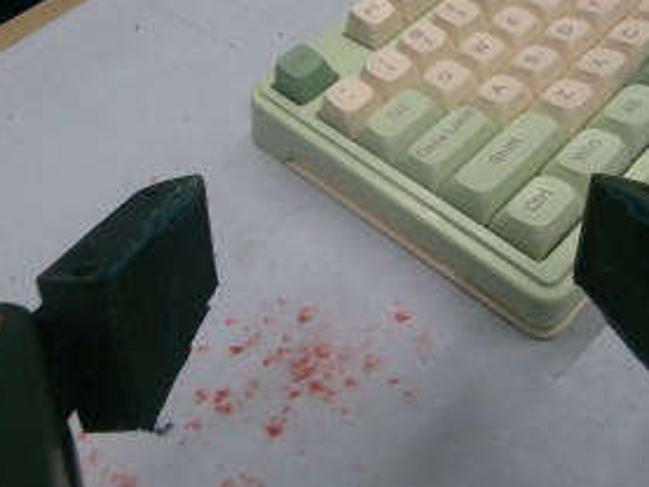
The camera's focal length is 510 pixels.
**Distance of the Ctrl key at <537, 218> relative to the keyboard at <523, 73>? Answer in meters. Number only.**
0.061

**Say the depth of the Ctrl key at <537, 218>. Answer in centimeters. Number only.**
13.7

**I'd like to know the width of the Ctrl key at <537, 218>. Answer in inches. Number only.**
0.9

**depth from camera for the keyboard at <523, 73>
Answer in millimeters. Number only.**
171

